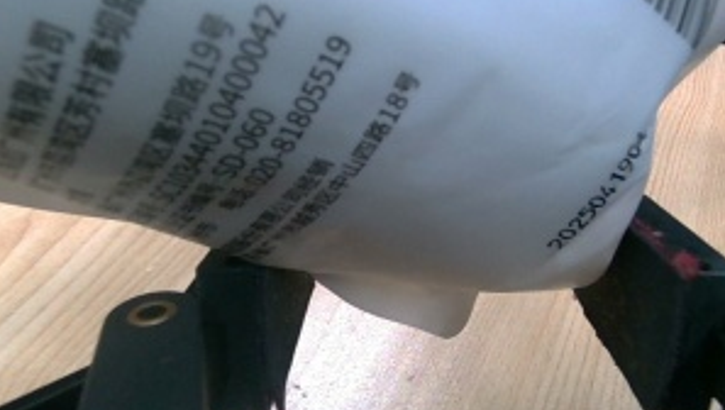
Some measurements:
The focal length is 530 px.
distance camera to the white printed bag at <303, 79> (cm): 5.1
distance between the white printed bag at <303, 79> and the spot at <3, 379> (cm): 16.3
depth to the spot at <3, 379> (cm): 16.3
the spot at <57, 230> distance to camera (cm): 21.1
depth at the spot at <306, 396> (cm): 15.0
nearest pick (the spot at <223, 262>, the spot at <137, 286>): spot at <223, 262>
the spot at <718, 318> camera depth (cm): 6.9
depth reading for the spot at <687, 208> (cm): 19.3
